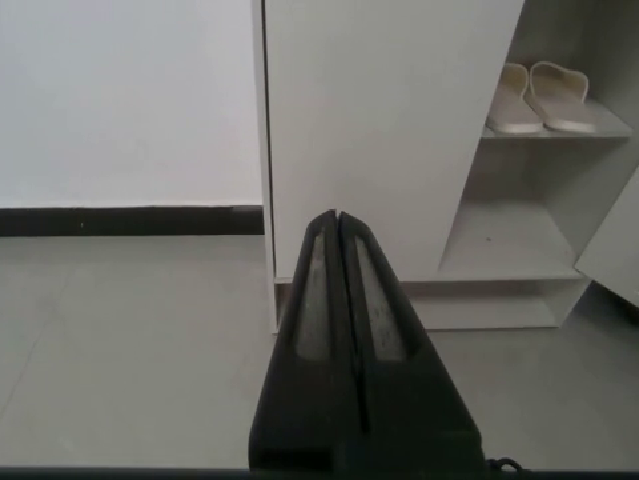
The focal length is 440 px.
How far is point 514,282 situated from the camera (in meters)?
0.73

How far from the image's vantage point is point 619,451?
58.0 centimetres

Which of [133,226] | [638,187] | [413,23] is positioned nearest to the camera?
[413,23]

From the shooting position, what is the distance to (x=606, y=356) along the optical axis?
68.0 centimetres

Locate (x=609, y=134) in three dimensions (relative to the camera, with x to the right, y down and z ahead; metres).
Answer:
(0.348, -0.127, 0.538)

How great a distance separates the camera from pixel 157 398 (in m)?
0.59

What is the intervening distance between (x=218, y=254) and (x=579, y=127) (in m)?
0.57

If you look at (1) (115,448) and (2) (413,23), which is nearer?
(2) (413,23)

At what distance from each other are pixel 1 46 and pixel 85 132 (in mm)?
149

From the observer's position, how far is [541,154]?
28.71 inches

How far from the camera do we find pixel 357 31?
14.69 inches

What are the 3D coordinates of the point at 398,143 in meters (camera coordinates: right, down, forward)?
(0.081, -0.099, 0.453)

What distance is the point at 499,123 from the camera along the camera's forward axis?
51.2cm

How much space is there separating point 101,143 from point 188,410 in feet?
1.42

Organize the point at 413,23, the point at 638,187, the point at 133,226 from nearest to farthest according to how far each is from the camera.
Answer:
the point at 413,23, the point at 638,187, the point at 133,226

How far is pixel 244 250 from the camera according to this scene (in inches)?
30.81

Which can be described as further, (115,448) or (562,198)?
(562,198)

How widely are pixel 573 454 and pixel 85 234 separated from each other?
33.02 inches

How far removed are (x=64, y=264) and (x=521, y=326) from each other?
2.530 feet

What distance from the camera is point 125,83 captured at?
0.62 meters

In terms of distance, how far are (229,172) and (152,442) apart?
422 millimetres

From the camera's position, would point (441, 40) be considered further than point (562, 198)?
No

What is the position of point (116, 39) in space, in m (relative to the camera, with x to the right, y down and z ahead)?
(-0.278, -0.274, 0.586)
